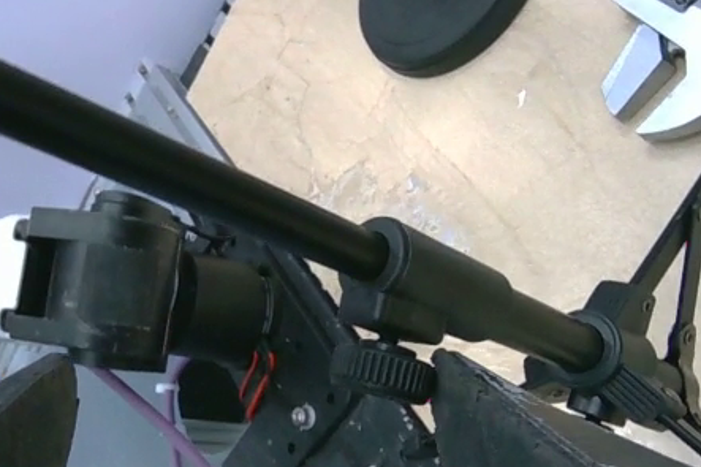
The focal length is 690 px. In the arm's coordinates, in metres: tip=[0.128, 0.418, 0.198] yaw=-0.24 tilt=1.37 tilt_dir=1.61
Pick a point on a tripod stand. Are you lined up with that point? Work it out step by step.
Tripod stand: at (95, 133)
Going straight down, the gripper lands at: (246, 406)
Offset right in the picture ~ 0.038 m, after correcting for the viewing angle (in raw pixels, the point is left of the landing spot)
Offset up in the picture ~ 0.024 m
Picture right, in the arm's axes = (cos(yaw), sin(yaw)) = (cos(-0.24), sin(-0.24)) = (0.971, -0.238)
Picture up, in the arm's axes = (-sin(yaw), cos(yaw)) = (0.238, 0.971)
Move = offset right * picture right + offset up * picture up = 0.038 * (0.971, -0.238) + 0.024 * (0.238, 0.971) = (0.043, 0.014) m
Goal = tip + move = (0.128, 0.418) + (0.043, 0.014) = (0.171, 0.432) m
Length of the move = sqrt(0.043**2 + 0.014**2) = 0.045 m
Lined up (within 0.02 m)? 0.045 >= 0.02, so no
